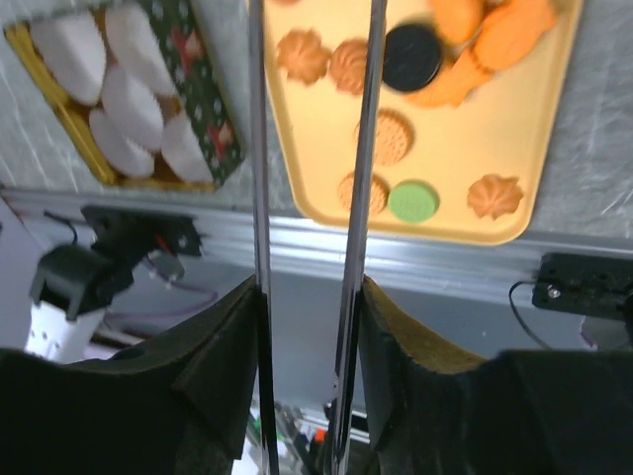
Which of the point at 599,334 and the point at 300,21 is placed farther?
the point at 599,334

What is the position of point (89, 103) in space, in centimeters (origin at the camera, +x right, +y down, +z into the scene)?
(-24.5, -13.8, 40.3)

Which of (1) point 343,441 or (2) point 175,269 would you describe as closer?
(1) point 343,441

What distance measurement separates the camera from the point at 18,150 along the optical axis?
55.0 centimetres

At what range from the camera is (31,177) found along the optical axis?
1.917 ft

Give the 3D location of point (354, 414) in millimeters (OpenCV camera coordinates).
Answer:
(56, 327, 709)

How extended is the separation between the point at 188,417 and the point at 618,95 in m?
0.319

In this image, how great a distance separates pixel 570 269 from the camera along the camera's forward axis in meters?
0.354

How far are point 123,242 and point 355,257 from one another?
0.471m

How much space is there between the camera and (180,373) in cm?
6.6

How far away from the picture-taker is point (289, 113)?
0.354m

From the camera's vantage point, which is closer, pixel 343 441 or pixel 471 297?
pixel 343 441

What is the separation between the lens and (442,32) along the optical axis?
259mm

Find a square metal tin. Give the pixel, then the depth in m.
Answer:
(203, 89), 0.342 m

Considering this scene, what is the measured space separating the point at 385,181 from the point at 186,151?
21.5 cm

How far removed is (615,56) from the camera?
247mm

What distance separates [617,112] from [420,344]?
0.923 feet

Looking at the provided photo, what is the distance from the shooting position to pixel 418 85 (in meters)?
0.270
